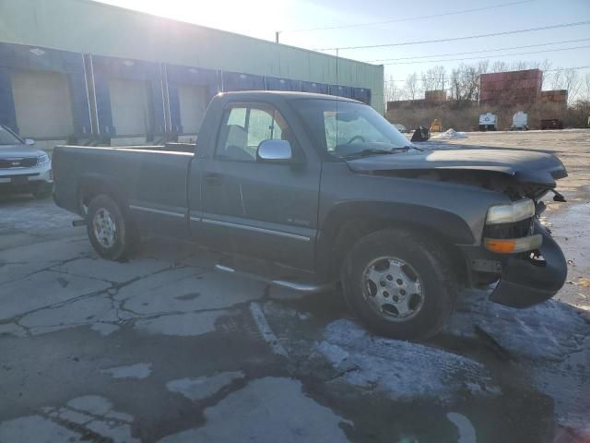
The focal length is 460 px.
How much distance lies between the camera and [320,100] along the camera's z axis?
434 cm

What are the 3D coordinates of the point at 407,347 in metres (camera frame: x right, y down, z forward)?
(0.82, 0.93, 3.37)

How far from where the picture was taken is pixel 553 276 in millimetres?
3189

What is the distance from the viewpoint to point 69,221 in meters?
8.21

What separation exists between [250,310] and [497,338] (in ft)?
6.72

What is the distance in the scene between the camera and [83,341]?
11.7 feet

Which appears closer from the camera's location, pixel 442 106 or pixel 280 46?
pixel 280 46

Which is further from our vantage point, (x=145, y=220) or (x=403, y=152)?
(x=145, y=220)

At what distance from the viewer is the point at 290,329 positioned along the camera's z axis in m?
3.73

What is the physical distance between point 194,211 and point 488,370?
296cm

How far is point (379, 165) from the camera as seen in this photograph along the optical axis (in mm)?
3461

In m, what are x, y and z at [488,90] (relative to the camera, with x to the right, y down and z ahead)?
(30.41, -20.54, 72.12)

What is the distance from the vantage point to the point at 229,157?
435 centimetres

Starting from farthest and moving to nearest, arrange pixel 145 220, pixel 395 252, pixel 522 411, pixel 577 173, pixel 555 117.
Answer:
pixel 555 117 > pixel 577 173 > pixel 145 220 > pixel 395 252 > pixel 522 411

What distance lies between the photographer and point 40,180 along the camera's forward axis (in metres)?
10.3

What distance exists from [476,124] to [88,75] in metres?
55.2

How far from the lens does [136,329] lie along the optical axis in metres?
3.78

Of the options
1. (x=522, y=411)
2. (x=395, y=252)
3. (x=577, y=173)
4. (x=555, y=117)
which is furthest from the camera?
(x=555, y=117)

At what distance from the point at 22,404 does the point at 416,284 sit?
266 centimetres

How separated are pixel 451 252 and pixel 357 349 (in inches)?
38.6

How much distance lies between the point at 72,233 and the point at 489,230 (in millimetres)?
6371

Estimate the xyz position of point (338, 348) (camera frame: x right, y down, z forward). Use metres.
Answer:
(0.32, 0.94, 3.40)

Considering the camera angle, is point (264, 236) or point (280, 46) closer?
point (264, 236)
